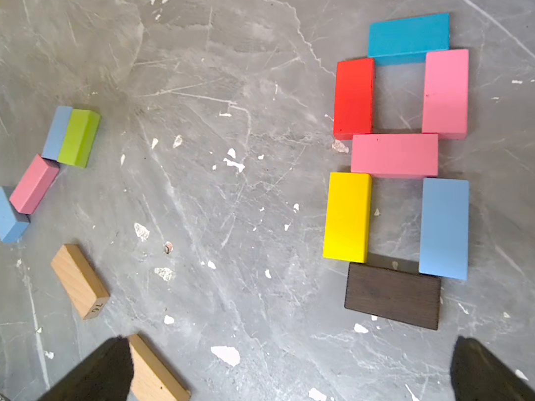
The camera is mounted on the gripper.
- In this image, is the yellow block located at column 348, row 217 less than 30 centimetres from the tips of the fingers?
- Yep
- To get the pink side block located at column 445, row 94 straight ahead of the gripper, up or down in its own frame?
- Up
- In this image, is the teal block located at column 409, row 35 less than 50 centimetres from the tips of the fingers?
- Yep
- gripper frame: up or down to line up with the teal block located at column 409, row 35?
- Up
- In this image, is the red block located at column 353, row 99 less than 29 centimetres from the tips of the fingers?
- Yep
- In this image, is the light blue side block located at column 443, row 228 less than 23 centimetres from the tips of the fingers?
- Yep
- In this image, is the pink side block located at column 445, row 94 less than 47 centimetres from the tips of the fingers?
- Yep
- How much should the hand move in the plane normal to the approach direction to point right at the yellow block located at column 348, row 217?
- Right 4.6 centimetres, down 5.3 centimetres
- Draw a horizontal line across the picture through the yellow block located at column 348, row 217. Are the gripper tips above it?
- Nope
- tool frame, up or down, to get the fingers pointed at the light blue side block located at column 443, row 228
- Down
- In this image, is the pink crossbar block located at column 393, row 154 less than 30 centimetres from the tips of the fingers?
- Yep
